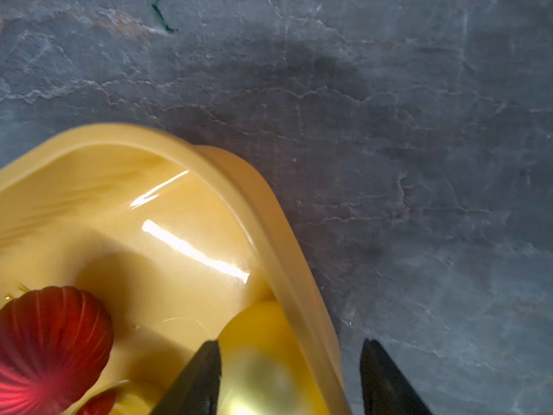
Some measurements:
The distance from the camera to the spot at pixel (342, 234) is 147 millimetres.
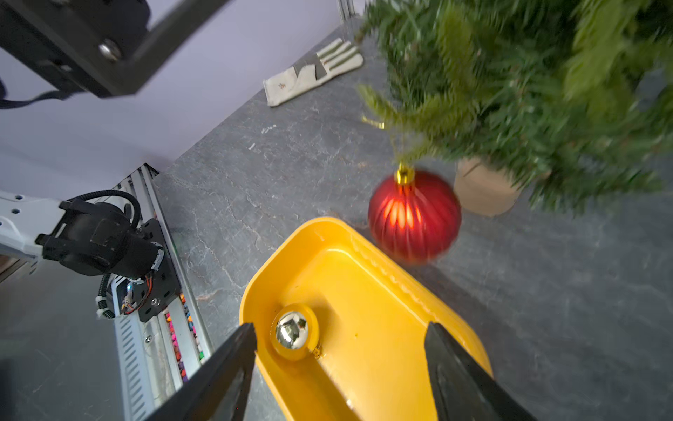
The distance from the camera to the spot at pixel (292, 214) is 409 millimetres.
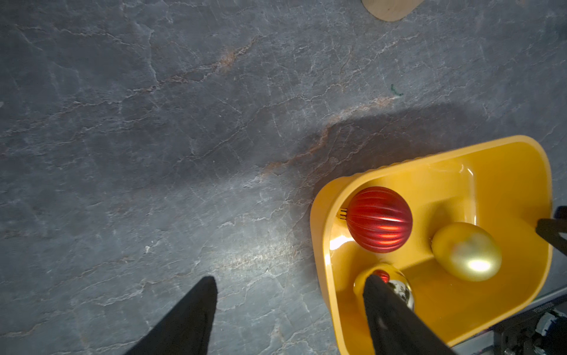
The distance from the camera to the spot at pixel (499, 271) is 225 millimetres.
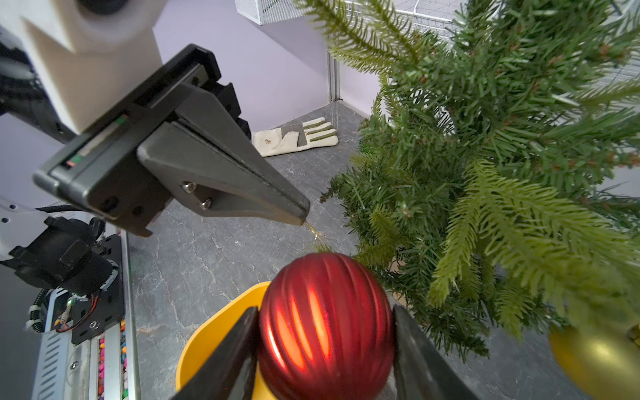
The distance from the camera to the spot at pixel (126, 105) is 102 millimetres.
